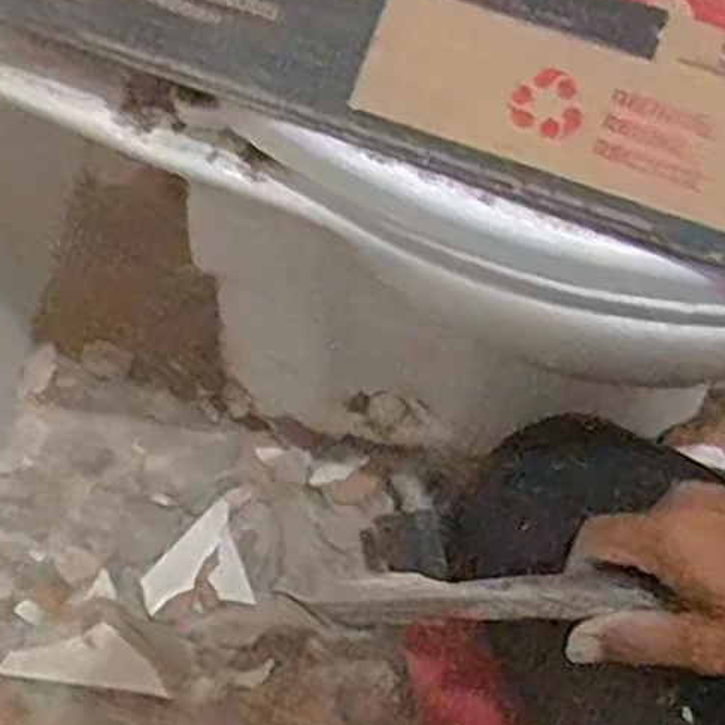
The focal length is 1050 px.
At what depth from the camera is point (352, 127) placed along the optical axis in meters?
0.440

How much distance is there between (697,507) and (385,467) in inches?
14.01

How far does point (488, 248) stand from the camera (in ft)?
1.471

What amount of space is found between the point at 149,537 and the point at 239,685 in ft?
0.437

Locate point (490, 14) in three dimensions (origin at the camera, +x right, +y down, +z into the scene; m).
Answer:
(0.052, -0.142, 0.430)

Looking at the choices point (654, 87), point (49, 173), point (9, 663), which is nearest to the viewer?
point (654, 87)

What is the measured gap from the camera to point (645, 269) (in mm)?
432

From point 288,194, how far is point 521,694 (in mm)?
391

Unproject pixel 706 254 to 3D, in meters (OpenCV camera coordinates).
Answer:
(0.139, -0.043, 0.422)

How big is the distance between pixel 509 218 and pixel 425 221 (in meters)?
0.037

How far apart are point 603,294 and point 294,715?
0.422 m

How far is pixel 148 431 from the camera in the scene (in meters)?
0.820

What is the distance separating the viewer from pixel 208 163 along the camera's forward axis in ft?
1.591

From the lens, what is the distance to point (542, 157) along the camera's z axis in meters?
0.428

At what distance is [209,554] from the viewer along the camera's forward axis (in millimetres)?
778

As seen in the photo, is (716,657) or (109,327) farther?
(109,327)

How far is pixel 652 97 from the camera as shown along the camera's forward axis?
16.69 inches

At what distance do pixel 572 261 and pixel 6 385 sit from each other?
54.5 centimetres

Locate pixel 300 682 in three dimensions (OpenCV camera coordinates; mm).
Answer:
(-43, 224, 737)

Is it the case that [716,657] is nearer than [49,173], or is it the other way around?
[716,657]

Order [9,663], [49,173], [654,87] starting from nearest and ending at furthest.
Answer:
[654,87] < [9,663] < [49,173]

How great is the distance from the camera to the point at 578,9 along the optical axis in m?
0.431
